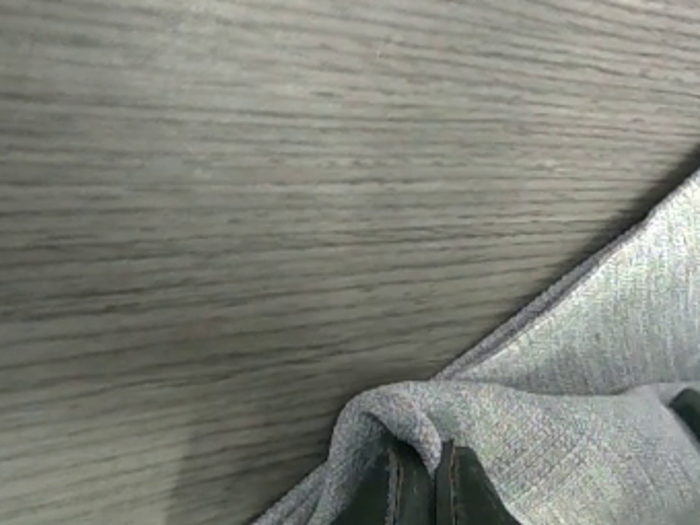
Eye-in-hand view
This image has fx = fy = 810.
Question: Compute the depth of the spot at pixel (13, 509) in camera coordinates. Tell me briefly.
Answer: Along the camera's viewing axis, the spot at pixel (13, 509) is 115mm out.

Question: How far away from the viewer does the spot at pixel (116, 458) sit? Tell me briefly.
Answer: Looking through the camera, the spot at pixel (116, 458) is about 121mm away.

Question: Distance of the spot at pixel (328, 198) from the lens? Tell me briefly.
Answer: The distance from the camera to the spot at pixel (328, 198) is 119mm.

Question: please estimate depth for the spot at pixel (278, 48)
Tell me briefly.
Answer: The depth of the spot at pixel (278, 48) is 104mm.

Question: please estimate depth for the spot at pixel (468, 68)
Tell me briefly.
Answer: Looking through the camera, the spot at pixel (468, 68) is about 121mm away.

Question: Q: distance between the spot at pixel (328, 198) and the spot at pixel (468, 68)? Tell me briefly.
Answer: distance from the spot at pixel (328, 198) to the spot at pixel (468, 68) is roughly 28mm

